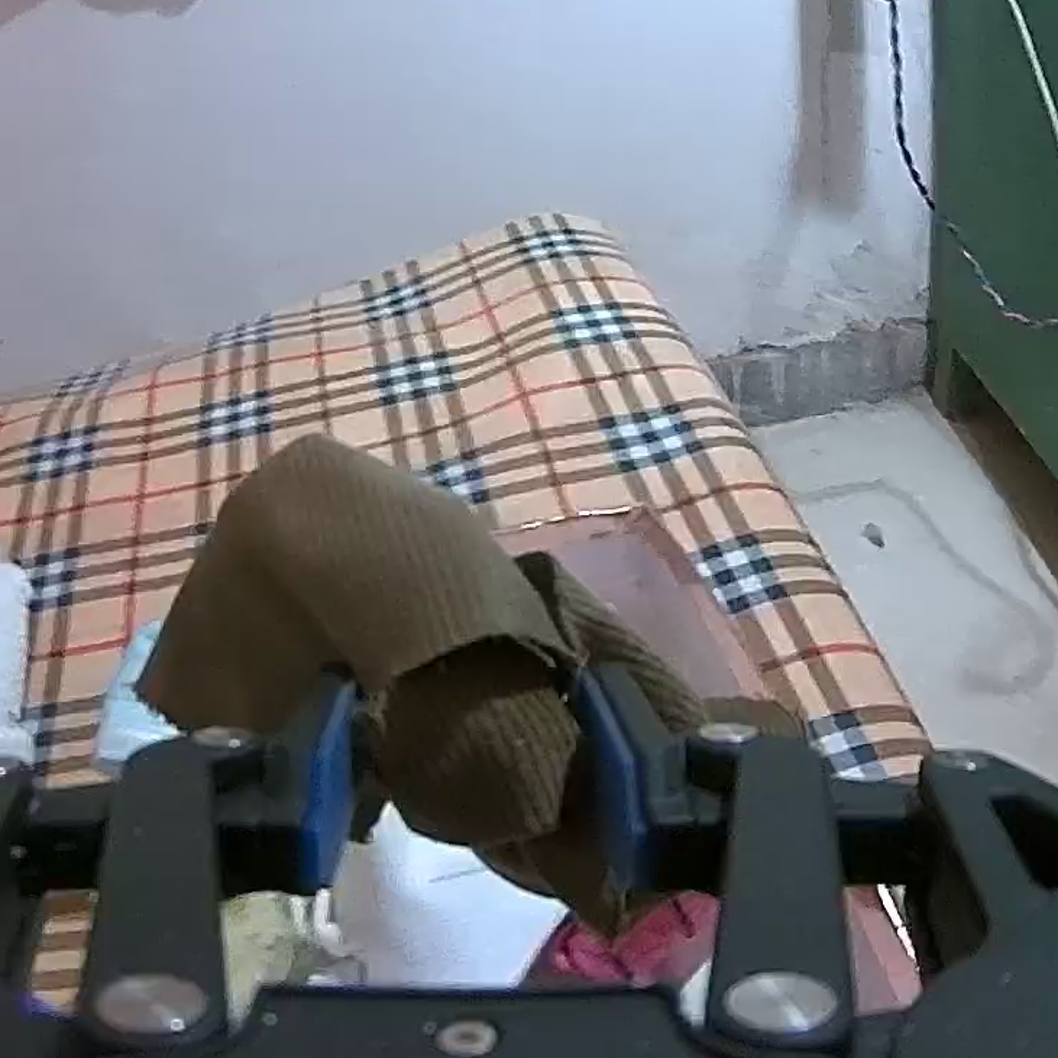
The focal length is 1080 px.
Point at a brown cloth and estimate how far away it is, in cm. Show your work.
Location: (335, 556)
Edge pixels: (386, 794), (503, 551)
Size in the image = √((503 − 386)² + (794 − 551)²) = 270 px
True size ≈ 3.5 cm
Distance from the camera = focal length × true size / size in the image = 1080 × 3.5 / 270 = 14.0 cm
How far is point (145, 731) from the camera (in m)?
0.328
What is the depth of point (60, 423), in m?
0.590
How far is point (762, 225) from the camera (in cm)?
112.4
